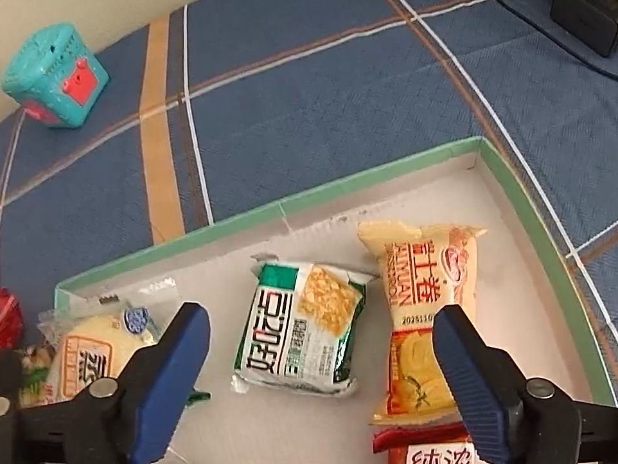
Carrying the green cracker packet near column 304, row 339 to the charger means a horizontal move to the right in the frame.
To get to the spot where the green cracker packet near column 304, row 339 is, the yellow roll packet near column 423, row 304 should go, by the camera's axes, 52mm to the left, 21mm down and 18mm forward.
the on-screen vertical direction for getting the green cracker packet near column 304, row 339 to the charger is up
